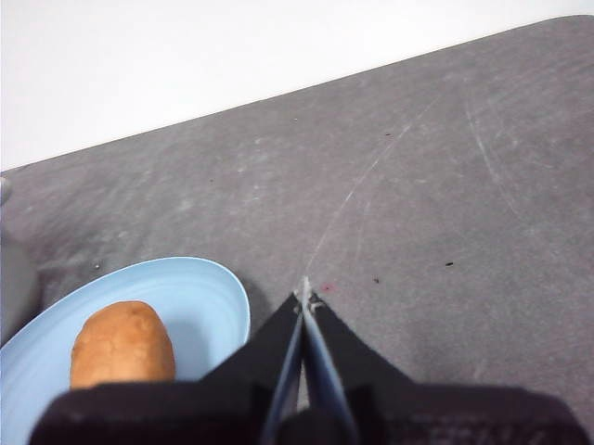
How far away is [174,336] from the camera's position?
30.9cm

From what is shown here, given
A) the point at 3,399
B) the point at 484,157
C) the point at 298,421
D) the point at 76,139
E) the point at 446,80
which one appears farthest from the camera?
the point at 76,139

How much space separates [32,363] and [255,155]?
341 mm

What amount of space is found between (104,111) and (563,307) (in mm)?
779

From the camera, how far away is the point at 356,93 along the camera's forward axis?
2.131 feet

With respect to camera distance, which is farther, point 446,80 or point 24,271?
point 446,80

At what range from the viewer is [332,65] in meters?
0.73

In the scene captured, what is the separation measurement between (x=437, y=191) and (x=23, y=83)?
0.75 metres

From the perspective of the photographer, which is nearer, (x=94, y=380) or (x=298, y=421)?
(x=298, y=421)

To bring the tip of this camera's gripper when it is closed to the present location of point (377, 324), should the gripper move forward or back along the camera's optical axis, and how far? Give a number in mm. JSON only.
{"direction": "forward", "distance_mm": 139}

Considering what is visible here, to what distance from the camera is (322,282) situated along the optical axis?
1.048 ft

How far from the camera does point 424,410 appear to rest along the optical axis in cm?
5.4

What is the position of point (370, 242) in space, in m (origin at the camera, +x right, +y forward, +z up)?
(0.054, 0.342, -0.017)

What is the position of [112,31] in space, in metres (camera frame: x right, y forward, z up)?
(-0.318, 0.698, 0.315)

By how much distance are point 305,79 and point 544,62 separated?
1.202ft

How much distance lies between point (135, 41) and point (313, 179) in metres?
0.46

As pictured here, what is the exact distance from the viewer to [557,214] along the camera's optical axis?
0.31m

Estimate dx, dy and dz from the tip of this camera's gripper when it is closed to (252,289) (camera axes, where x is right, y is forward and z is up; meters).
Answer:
(-0.041, 0.201, -0.029)

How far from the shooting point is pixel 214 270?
328 mm

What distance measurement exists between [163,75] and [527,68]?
0.57 m

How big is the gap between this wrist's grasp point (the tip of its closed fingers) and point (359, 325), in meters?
0.15

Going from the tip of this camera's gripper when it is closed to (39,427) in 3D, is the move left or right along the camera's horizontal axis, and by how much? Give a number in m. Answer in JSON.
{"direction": "left", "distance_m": 0.033}

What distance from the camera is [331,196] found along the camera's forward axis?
0.42 metres

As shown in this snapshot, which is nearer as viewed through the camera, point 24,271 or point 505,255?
point 505,255

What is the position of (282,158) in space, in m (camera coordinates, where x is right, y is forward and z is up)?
(-0.027, 0.521, 0.078)

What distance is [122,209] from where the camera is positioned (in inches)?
20.60

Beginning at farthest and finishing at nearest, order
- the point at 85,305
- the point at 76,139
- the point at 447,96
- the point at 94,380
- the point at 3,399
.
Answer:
the point at 76,139, the point at 447,96, the point at 85,305, the point at 3,399, the point at 94,380
